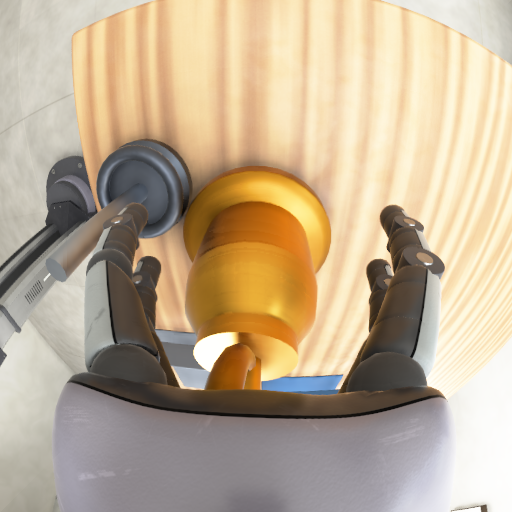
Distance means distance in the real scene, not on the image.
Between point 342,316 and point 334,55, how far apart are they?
0.34 metres

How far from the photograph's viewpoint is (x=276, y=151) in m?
0.22

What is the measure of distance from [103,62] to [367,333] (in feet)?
1.77

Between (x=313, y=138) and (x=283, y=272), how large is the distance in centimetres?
14.3

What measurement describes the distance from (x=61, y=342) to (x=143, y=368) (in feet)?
10.28

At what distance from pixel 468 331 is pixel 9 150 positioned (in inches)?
88.40

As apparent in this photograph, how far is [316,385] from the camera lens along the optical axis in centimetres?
48.7

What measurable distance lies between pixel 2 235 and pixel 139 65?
2.25 m

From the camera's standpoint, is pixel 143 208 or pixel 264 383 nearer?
pixel 143 208

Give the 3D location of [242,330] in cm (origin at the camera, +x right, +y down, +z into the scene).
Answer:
(-0.8, 4.2, 13.0)

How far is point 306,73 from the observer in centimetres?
17.4

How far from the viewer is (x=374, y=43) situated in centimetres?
14.6

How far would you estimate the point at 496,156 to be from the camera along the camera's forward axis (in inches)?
7.23

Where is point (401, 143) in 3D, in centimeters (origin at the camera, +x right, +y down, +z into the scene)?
(15.3, -11.8, 20.2)

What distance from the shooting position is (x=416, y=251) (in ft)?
0.25

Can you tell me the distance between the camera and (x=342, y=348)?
40.3 cm

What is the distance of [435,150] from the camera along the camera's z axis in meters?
0.20

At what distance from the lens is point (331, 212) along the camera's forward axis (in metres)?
0.26

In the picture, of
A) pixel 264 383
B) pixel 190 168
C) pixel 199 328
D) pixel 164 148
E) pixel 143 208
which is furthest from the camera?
pixel 264 383

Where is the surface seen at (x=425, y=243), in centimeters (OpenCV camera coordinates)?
(7.0, -0.5, 8.2)

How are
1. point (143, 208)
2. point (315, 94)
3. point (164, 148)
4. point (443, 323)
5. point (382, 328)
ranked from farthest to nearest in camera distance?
1. point (443, 323)
2. point (164, 148)
3. point (315, 94)
4. point (143, 208)
5. point (382, 328)

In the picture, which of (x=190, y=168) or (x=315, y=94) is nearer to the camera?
(x=315, y=94)

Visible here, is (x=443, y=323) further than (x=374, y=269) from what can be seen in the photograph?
Yes
